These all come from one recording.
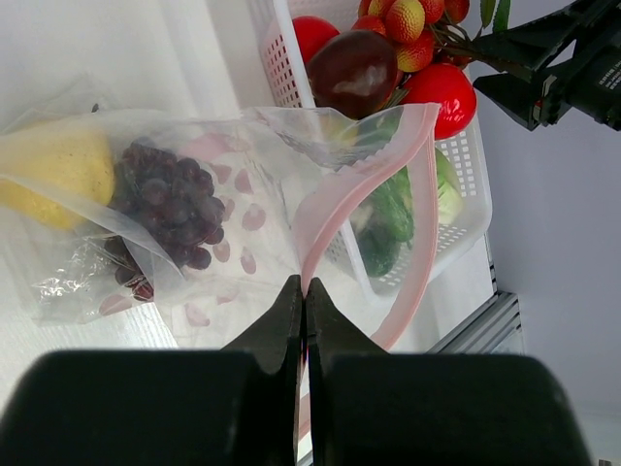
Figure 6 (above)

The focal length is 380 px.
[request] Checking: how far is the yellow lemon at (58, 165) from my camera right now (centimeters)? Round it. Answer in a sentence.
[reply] The distance from the camera to the yellow lemon at (58, 165) is 27 cm.
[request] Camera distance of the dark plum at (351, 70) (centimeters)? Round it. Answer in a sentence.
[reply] The distance from the camera to the dark plum at (351, 70) is 33 cm.
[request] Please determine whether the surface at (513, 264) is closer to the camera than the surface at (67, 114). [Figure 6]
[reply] no
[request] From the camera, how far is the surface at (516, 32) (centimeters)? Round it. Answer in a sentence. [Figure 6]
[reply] From where the picture was taken, the surface at (516, 32) is about 36 cm away.
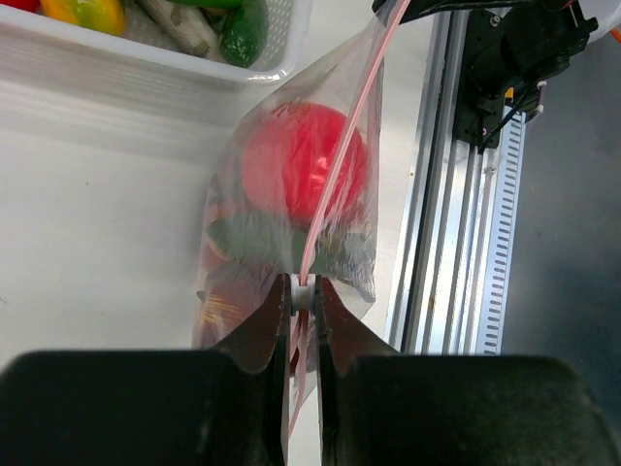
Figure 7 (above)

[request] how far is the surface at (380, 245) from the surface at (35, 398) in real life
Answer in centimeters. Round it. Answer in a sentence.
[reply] Measured in 3D, the distance from the surface at (35, 398) to the surface at (380, 245) is 44 cm.
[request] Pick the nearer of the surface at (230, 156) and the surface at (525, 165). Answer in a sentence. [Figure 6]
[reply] From the camera's viewpoint, the closer of the surface at (230, 156) and the surface at (525, 165) is the surface at (230, 156).
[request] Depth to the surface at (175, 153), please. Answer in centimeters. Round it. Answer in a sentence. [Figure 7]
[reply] The distance from the camera to the surface at (175, 153) is 40 cm.
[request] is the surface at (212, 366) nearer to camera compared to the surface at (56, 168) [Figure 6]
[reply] yes
